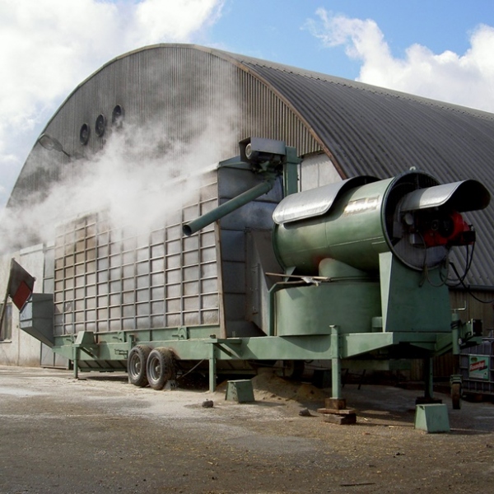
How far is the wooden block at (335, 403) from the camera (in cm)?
980.5
